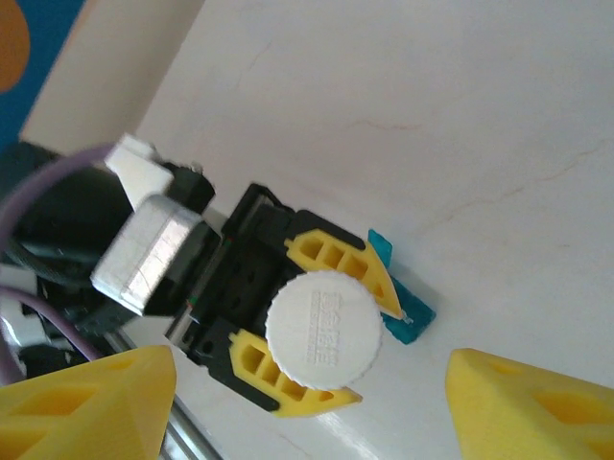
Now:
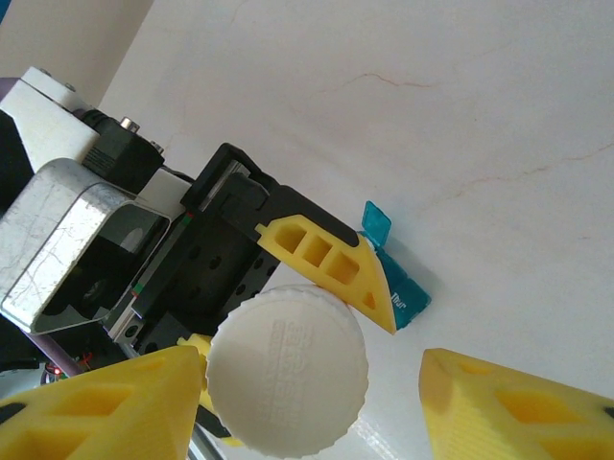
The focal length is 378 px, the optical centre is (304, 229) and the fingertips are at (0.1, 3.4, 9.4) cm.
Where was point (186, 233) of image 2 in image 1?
[228, 254]
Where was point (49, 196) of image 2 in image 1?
[151, 218]
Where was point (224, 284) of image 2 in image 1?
[257, 296]
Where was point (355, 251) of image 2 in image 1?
[363, 254]
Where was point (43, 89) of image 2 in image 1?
[134, 150]
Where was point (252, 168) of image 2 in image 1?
[275, 200]
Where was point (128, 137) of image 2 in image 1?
[196, 177]
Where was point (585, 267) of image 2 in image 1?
[569, 272]
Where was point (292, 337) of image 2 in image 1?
[326, 302]
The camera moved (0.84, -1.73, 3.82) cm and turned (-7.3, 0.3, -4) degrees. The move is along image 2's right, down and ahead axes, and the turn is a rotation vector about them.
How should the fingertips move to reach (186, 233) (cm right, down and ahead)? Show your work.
Same point in image 1: (228, 254)
Lens distortion: small
Without the rotation = (228, 254) rotated by (7.3, -0.3, 4) degrees = (226, 200)
Parallax in x = 226 − 186 = 40 px
Pixels from centre = 226 − 304 = -78 px
Depth = (focal length × move right − pixels from centre × move ahead) ÷ parallax = (378 × 0.84 − (-78) × 3.82) ÷ 40 = (317.52 − (-297.96)) ÷ 40 = 615.48 ÷ 40 = 15.4 cm
Right of the camera = (x − centre x) × depth ÷ focal length = (186 − 304) × 15.4 ÷ 378 = -4.8 cm
Down from the camera = (y − centre y) × depth ÷ focal length = (233 − 229) × 15.4 ÷ 378 = 0.2 cm
Offset = (right, down, depth) − fingertips = (-4.8, 0.2, 15.4) − (0.1, 3.4, 9.4) = (-4.9, -3.2, 6.0) cm
Between the fingers? no
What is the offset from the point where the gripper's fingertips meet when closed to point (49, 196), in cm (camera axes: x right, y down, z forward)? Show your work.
Same point in image 1: (151, 218)
Lens distortion: small
Without the rotation = (151, 218) rotated by (7.3, -0.3, 4) degrees = (149, 158)
Parallax in x = 149 − 49 = 100 px
Pixels from centre = 149 − 304 = -155 px
Depth = (focal length × move right − pixels from centre × move ahead) ÷ parallax = (378 × 0.84 − (-155) × 3.82) ÷ 100 = (317.52 − (-592.1)) ÷ 100 = 909.62 ÷ 100 = 9.1 cm
Right of the camera = (x − centre x) × depth ÷ focal length = (49 − 304) × 9.1 ÷ 378 = -6.1 cm
Down from the camera = (y − centre y) × depth ÷ focal length = (196 − 229) × 9.1 ÷ 378 = -0.8 cm
Offset = (right, down, depth) − fingertips = (-6.1, -0.8, 9.1) − (0.1, 3.4, 9.4) = (-6.2, -4.2, -0.3) cm
Between the fingers? no
